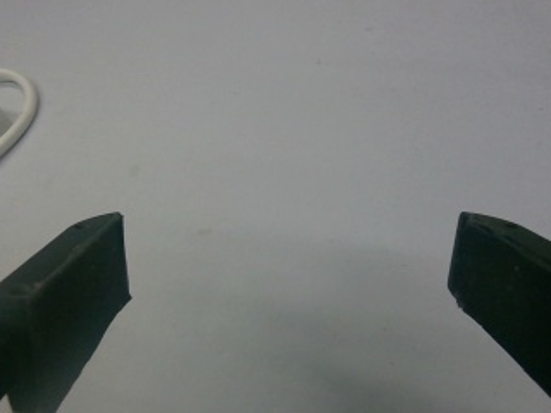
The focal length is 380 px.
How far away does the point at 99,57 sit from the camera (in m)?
0.27

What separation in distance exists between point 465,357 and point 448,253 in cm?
4.3

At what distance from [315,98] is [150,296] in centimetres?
14.8

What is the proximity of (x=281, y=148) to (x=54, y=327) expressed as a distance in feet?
0.51

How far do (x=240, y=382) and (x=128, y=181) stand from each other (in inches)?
4.59

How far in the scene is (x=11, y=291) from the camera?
0.06 meters

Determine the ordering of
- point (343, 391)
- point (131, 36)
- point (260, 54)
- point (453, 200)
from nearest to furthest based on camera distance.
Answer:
1. point (343, 391)
2. point (453, 200)
3. point (260, 54)
4. point (131, 36)

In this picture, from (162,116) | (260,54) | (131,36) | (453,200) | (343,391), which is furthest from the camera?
(131,36)

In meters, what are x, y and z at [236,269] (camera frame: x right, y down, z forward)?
(-0.017, 0.027, 0.162)

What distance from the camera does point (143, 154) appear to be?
0.672 feet

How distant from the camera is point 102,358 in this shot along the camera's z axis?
14.0 centimetres

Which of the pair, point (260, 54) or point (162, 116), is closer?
point (162, 116)

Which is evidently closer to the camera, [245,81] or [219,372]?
[219,372]

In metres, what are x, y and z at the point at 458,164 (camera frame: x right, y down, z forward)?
(0.092, -0.021, 0.195)

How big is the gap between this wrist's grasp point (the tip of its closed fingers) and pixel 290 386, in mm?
62

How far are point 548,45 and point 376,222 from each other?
0.19m

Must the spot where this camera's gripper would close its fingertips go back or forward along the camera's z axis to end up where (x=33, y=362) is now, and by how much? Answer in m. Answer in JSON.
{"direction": "back", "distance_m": 0.054}

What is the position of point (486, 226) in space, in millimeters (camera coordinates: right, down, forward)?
(45, 4, 83)

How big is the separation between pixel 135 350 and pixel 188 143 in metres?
0.11

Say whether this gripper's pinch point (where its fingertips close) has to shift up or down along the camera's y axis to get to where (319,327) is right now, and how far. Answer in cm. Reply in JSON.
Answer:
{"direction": "down", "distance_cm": 4.1}

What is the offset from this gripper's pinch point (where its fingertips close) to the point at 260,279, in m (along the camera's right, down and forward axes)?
(-0.008, 0.025, 0.046)

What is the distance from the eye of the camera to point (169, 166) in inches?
7.83

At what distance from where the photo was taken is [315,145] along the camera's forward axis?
8.06 inches

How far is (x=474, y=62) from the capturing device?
24.6 cm

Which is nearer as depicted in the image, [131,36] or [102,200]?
[102,200]

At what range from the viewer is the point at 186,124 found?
21.8 cm

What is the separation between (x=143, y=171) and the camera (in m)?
0.20
